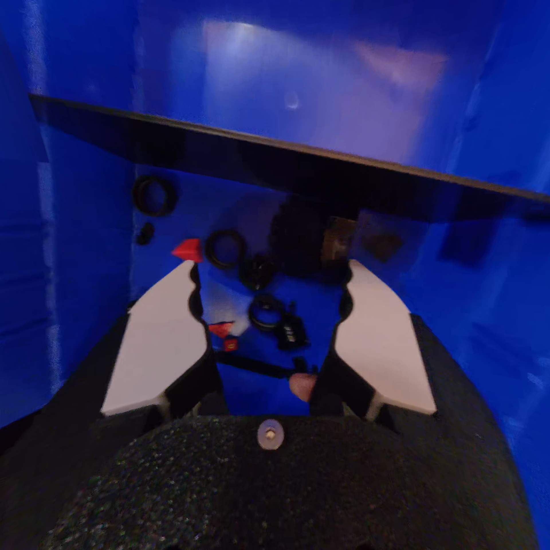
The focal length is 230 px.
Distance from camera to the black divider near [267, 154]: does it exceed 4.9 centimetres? Yep.
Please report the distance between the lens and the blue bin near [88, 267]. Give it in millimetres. The camera sees the blue bin near [88, 267] at a depth of 132 millimetres.
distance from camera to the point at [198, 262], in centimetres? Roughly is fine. Looking through the camera, the point at [198, 262] is about 16 centimetres away.
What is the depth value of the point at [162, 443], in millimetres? Relative to the camera, the point at [162, 443] sits at a depth of 48 millimetres.
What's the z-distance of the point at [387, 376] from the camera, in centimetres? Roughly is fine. From where the picture was taken, the point at [387, 376] is about 7 centimetres away.
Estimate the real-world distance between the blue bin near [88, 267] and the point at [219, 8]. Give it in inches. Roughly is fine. The estimated distance from the point at [219, 8] to the blue bin near [88, 267] is 6 inches.
